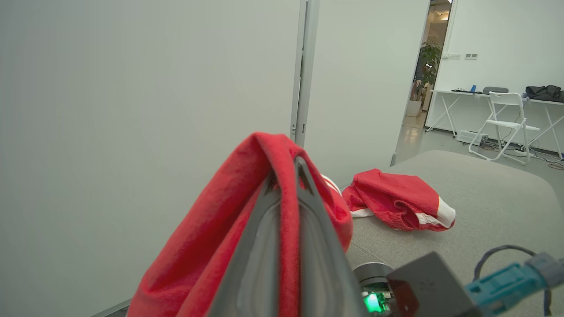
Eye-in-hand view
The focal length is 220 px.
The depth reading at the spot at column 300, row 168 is 9.3 centimeters.
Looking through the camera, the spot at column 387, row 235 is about 44.8 centimeters away.
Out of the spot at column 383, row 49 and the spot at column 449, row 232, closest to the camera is the spot at column 449, row 232.
